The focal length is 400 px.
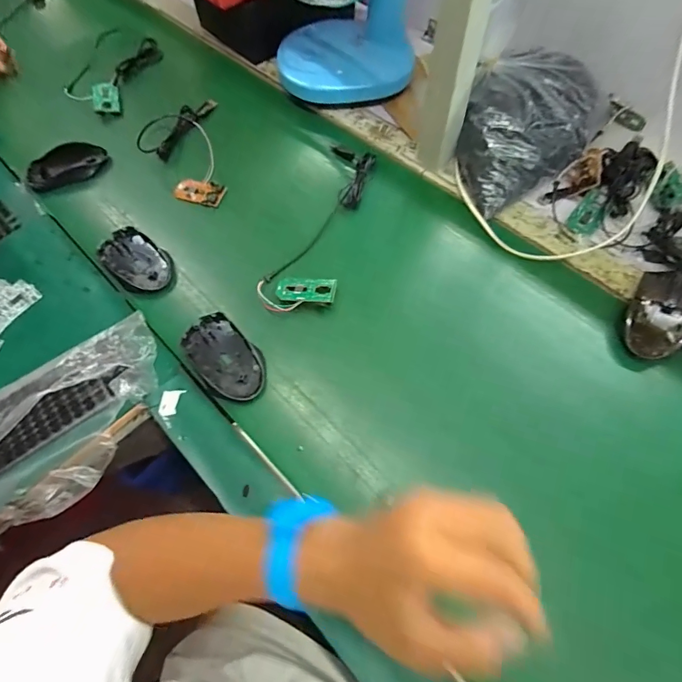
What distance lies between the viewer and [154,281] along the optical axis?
501 millimetres

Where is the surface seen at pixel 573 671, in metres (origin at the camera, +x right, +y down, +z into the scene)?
(0.272, 0.388, 0.472)

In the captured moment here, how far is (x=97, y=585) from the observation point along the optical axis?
0.893 ft

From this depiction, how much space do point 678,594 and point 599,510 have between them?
0.117m

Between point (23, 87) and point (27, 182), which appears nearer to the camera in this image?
point (27, 182)

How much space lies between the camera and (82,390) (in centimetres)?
42.2

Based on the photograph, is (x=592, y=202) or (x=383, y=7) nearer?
(x=592, y=202)

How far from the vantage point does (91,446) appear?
1.340 feet

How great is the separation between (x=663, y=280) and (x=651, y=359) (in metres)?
0.092

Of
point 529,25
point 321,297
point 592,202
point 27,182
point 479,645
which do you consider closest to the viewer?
point 479,645

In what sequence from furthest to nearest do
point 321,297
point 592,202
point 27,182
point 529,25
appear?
point 529,25 → point 27,182 → point 592,202 → point 321,297

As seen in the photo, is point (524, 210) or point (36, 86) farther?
point (36, 86)

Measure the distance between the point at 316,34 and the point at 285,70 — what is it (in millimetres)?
72

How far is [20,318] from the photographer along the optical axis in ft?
1.578

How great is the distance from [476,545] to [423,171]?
0.496 metres

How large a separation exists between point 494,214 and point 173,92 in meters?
0.674

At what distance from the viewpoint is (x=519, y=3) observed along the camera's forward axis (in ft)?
2.201

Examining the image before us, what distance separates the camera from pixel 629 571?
0.455 meters

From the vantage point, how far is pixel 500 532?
218 millimetres

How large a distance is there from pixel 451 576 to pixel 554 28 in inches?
33.58

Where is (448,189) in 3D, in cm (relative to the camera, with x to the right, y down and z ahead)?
(14.6, -20.4, 54.4)

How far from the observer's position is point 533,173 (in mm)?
503

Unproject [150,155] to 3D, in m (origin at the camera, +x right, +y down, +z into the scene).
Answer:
(-0.286, -0.279, 0.605)
